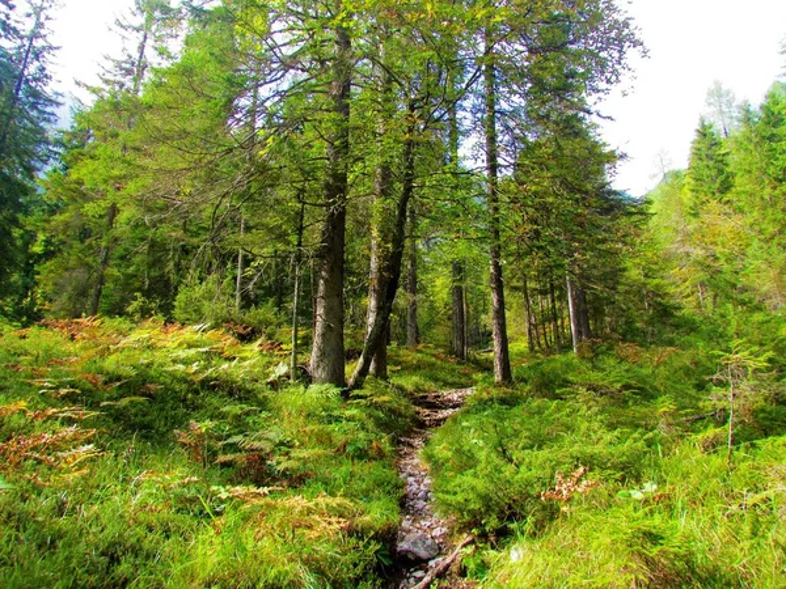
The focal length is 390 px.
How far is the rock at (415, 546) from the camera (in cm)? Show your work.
Opposite edges: (396, 547), (439, 549)
Physical size ≈ 36.8 cm
Size in the image = √((439 - 396)² + (549 - 547)²) = 43 px
Distance = focal length · physical size / size in the image = 390 · 36.8 / 43 = 333.8 cm
